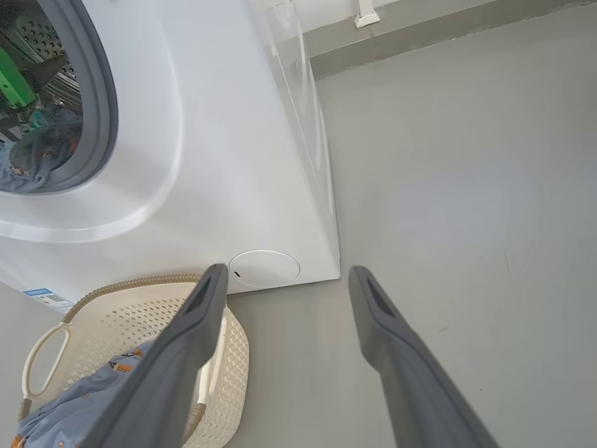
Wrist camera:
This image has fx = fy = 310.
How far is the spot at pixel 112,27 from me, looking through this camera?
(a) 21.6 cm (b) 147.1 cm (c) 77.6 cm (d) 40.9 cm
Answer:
(a) 21.6 cm
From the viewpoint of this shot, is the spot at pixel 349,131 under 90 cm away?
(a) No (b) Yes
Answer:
(b) Yes
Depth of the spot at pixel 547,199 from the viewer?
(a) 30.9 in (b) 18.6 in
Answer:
(b) 18.6 in
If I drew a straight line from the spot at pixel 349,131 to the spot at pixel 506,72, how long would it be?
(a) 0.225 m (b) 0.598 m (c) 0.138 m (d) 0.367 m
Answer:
(d) 0.367 m
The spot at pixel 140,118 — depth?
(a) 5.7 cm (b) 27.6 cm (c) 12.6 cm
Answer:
(b) 27.6 cm
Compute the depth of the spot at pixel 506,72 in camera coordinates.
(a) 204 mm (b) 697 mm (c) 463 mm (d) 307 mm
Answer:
(b) 697 mm
